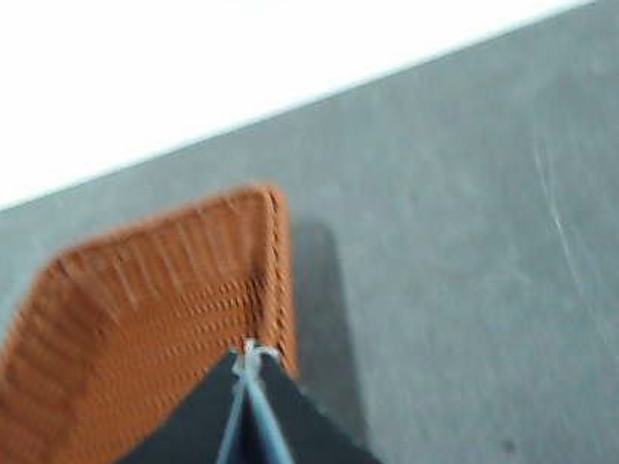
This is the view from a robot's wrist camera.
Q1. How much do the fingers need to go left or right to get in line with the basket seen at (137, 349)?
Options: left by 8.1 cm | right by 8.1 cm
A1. left by 8.1 cm

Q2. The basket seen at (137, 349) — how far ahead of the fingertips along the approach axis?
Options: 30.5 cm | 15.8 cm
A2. 30.5 cm

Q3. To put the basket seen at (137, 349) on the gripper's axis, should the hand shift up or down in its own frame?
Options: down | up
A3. down

